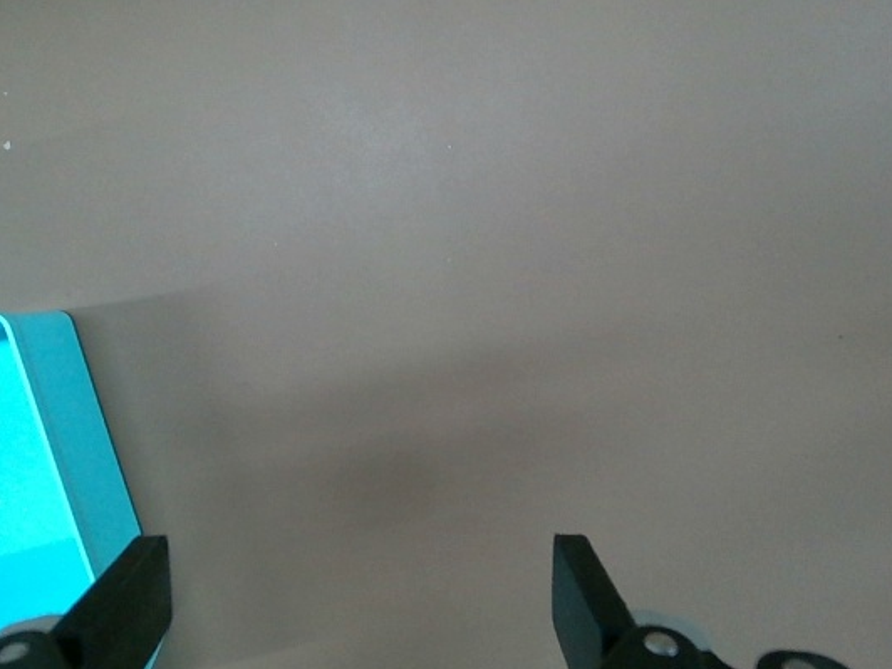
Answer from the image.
<question>How far should the hand move laterally to line up with the tray located at (47,394)?</question>
<answer>25.4 cm to the left</answer>
<question>What's the distance to the tray located at (47,394) from the camera position?</question>
<answer>47.8 cm</answer>
